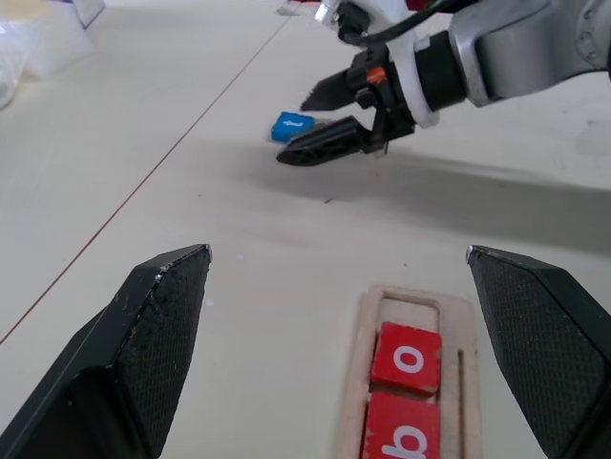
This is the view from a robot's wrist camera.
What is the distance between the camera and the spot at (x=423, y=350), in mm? 184
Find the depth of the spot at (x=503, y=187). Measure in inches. 10.9
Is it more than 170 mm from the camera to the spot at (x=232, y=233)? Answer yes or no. Yes
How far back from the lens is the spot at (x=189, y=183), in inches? 11.4
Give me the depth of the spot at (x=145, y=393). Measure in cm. 6.5
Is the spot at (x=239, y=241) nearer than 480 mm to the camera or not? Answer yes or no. Yes
